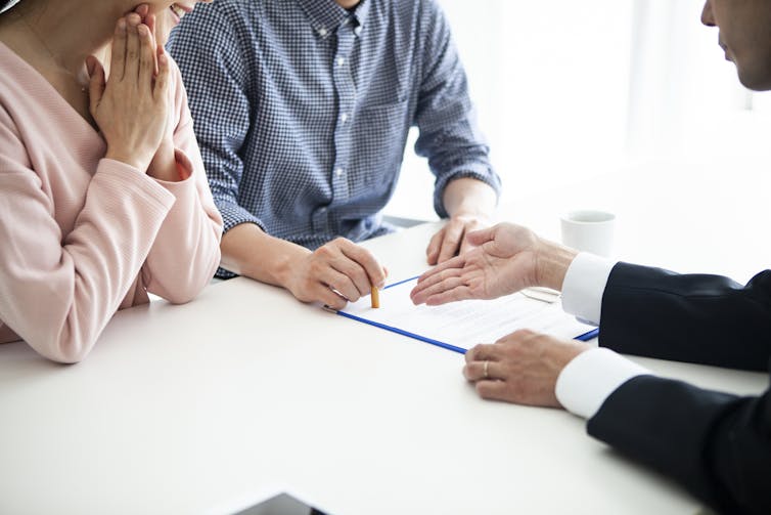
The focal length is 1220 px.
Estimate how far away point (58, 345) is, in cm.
130.0
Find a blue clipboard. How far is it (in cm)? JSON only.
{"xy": [433, 341], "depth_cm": 133.8}
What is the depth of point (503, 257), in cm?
146.2
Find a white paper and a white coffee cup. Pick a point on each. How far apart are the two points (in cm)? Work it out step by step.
White paper: at (467, 316), depth: about 141.8 cm
White coffee cup: at (589, 231), depth: about 157.0 cm
Gap in the image plane: about 19.6 cm
Depth gap = 157.0 - 141.8 = 15.2 cm
Distance = sqrt(gap in the image plane^2 + depth gap^2) = sqrt(19.6^2 + 15.2^2) = 24.8 cm
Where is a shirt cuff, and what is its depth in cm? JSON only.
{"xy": [593, 380], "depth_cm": 116.0}
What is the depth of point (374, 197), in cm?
201.1
